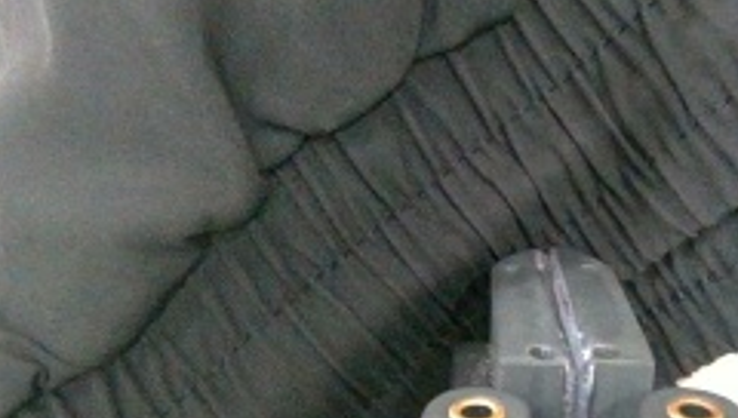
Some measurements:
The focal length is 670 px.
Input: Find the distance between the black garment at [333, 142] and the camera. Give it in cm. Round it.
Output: ~11 centimetres
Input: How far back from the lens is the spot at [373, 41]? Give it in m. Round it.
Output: ~0.10 metres
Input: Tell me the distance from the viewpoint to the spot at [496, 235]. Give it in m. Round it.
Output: ~0.10 metres
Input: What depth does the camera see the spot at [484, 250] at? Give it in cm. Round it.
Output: ~10 centimetres
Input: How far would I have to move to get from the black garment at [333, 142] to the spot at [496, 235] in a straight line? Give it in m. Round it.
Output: ~0.03 metres
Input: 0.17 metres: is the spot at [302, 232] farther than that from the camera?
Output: no
